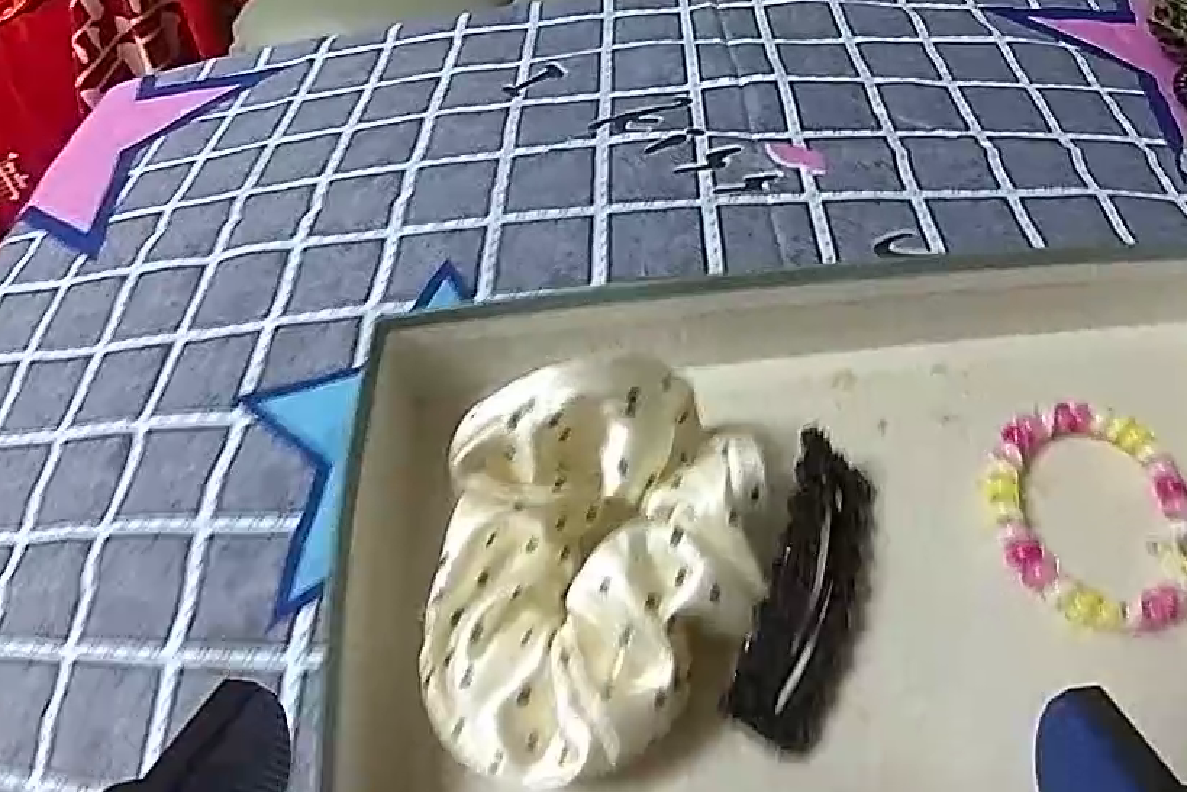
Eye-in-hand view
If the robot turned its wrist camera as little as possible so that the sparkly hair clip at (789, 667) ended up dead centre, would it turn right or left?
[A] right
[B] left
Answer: A
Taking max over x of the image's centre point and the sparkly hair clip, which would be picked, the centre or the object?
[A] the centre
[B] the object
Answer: B
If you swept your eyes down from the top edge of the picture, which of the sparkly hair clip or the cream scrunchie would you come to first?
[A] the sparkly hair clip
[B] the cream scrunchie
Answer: B
